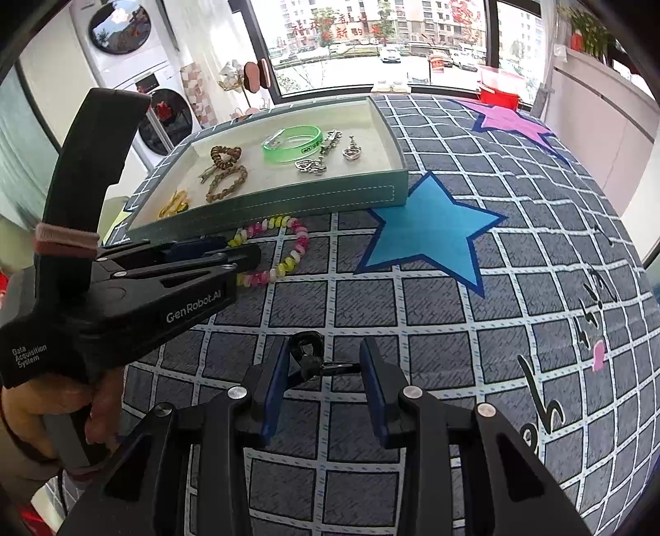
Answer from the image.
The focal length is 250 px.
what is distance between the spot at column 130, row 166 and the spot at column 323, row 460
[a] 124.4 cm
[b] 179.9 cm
[a]
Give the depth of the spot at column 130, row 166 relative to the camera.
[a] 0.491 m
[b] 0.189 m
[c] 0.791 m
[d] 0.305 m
[c]
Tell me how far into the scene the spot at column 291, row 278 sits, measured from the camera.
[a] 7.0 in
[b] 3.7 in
[a]
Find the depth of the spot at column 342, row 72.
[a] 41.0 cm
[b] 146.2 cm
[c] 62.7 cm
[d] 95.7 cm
[b]
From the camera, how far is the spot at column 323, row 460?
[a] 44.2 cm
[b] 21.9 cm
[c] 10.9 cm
[c]
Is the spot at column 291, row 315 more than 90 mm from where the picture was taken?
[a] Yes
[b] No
[a]
